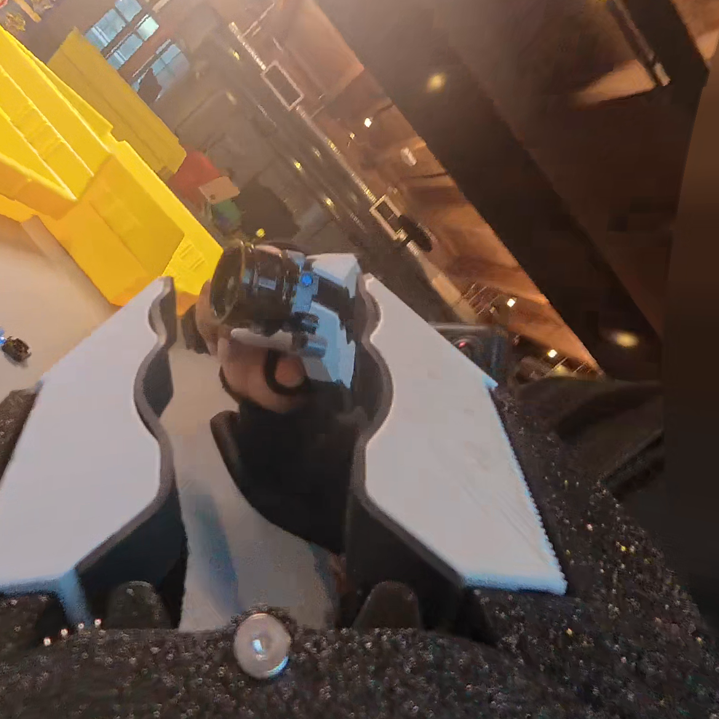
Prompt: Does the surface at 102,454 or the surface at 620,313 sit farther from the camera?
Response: surface at 620,313

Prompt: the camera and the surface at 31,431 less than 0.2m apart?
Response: yep

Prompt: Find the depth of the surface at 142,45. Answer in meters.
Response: 4.28

